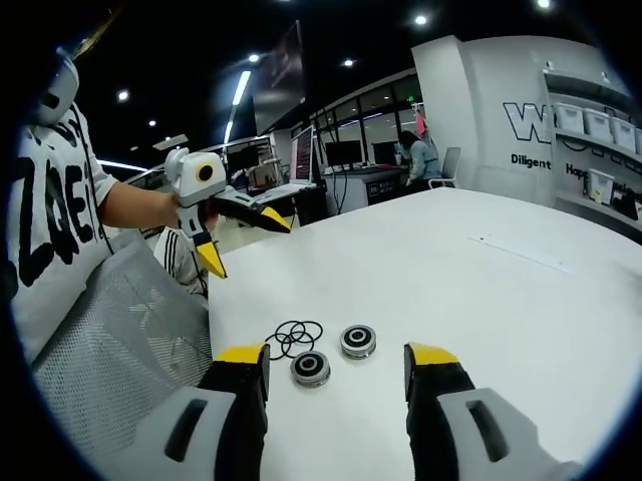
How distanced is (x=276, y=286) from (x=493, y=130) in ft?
7.859

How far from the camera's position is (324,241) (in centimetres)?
55.5

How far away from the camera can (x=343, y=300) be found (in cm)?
32.2

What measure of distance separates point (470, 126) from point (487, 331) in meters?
2.358

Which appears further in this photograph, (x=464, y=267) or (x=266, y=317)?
(x=464, y=267)

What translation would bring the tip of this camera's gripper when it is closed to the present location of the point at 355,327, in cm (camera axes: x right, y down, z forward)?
(2.5, 3.6, 11.6)

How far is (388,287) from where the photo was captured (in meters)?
0.333

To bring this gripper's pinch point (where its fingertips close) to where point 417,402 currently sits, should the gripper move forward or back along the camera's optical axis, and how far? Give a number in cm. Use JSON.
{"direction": "back", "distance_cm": 6.7}

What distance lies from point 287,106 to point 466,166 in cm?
204.3

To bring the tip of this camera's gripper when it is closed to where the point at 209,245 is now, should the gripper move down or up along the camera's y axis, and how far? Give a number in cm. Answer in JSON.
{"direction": "up", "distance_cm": 6.3}

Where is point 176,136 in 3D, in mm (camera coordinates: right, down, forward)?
(-3335, -2362, 3189)

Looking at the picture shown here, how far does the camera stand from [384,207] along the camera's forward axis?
0.776 meters

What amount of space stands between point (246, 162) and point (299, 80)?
3172mm

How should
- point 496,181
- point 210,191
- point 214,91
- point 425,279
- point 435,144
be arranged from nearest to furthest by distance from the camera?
point 210,191 < point 425,279 < point 496,181 < point 435,144 < point 214,91

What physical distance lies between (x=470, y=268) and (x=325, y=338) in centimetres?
28.7

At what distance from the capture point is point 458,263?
353mm

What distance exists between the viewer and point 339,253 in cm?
47.7

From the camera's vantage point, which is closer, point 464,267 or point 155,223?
point 155,223

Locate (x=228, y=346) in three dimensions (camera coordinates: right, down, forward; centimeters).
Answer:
(-14.6, 14.2, 25.2)

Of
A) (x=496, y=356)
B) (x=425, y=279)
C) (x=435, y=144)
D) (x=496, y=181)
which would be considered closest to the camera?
(x=496, y=356)

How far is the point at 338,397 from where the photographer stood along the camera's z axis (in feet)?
0.566

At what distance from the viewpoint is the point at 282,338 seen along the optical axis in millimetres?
262

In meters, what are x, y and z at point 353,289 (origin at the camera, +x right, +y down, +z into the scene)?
(0.037, 0.070, 0.343)

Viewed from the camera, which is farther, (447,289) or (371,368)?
(447,289)

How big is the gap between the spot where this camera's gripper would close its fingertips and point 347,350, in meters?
0.107

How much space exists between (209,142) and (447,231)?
5.309m

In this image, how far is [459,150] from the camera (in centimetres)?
168.4
